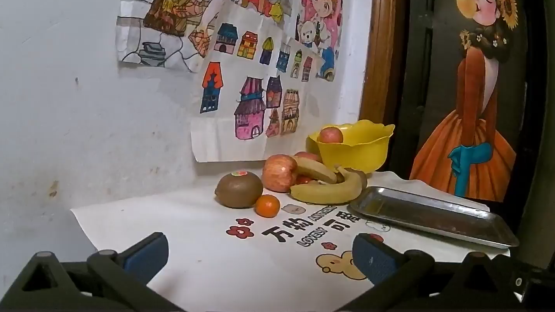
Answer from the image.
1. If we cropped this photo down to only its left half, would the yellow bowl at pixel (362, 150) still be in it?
No
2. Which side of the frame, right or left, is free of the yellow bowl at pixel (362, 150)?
Left
